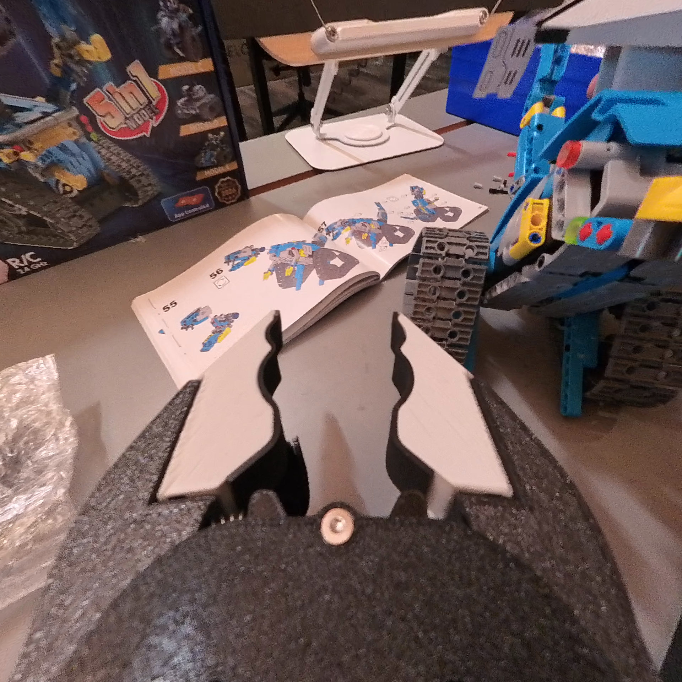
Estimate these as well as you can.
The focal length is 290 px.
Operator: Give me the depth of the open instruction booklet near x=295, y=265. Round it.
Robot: 25 centimeters
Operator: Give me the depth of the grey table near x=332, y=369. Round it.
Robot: 21 centimeters
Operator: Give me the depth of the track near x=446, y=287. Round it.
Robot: 17 centimeters
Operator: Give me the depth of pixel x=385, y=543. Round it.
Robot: 5 centimeters
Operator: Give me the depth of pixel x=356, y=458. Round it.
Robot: 17 centimeters
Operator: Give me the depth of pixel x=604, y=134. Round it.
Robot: 10 centimeters
